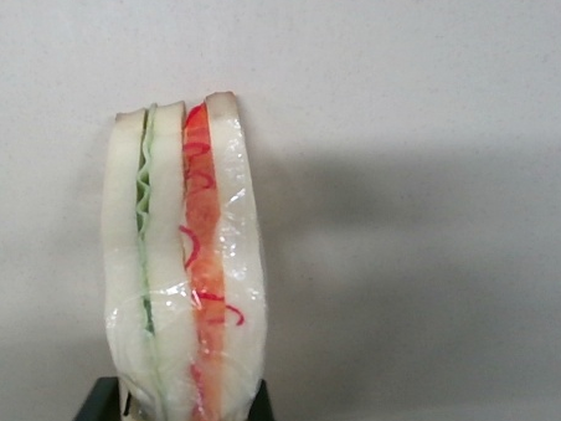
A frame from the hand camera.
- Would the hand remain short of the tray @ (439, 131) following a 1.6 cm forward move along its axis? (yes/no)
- yes
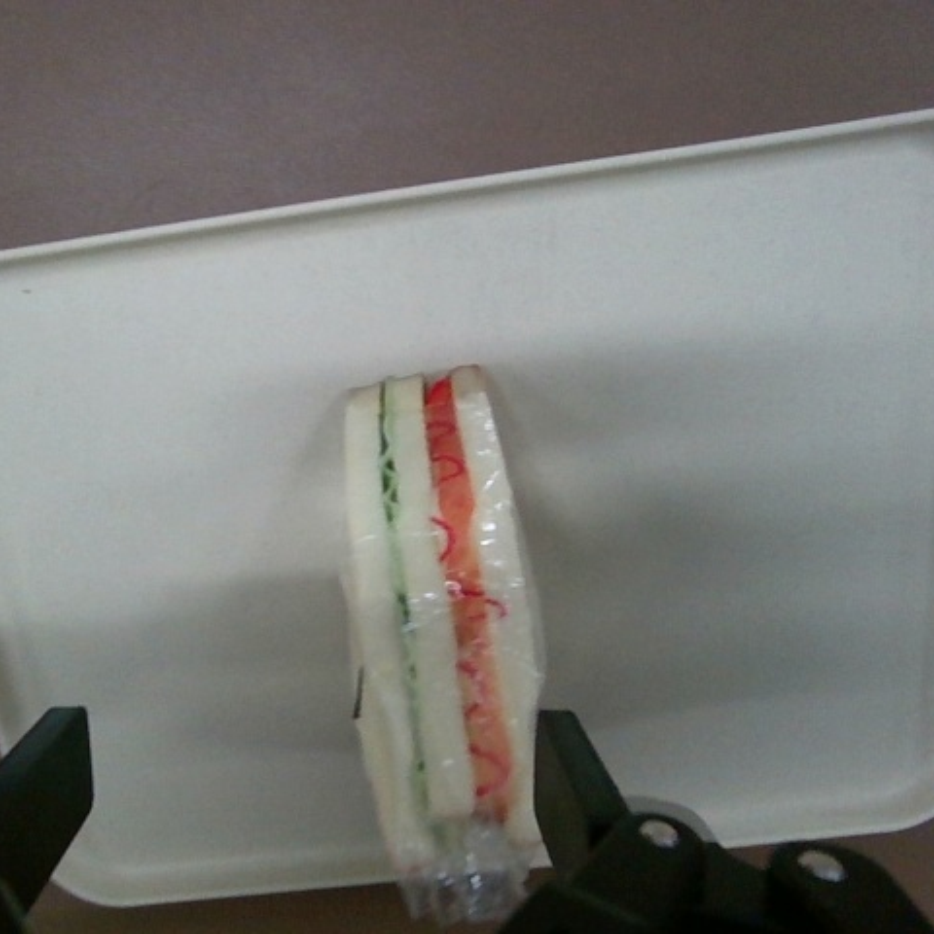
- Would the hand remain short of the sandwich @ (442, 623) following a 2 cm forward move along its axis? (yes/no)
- yes
